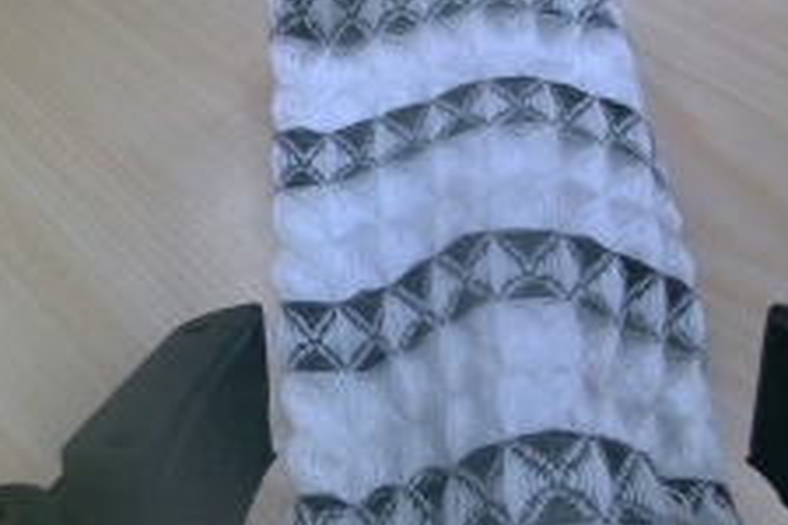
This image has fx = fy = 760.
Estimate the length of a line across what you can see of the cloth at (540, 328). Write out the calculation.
Physical size: about 6.7 cm
Opposite edges: (281, 342), (701, 320)
Size in the image = sqrt((701 - 281)^2 + (342 - 320)^2) = 421 px
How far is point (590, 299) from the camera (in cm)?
11.1
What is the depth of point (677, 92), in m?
0.176
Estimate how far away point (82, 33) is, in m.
0.197
